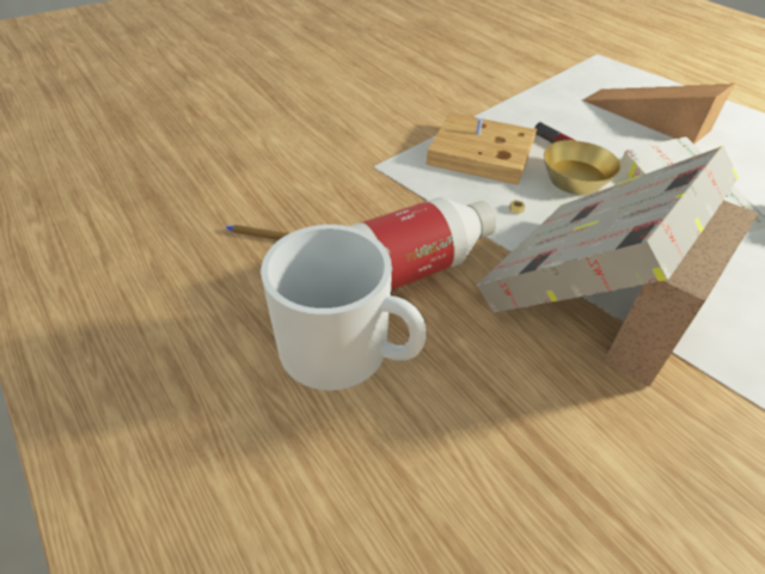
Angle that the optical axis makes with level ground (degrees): 46°
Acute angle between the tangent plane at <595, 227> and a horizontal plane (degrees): 46°
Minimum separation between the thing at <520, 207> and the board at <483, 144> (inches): 1.3 in
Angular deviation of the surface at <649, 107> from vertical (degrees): 0°
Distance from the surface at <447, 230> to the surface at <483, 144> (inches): 7.3 in
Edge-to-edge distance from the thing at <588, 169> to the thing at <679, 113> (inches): 4.6 in
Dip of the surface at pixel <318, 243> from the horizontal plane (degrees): 89°
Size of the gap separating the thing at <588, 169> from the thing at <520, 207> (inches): 1.7 in
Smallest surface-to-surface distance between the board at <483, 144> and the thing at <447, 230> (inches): 3.5 in
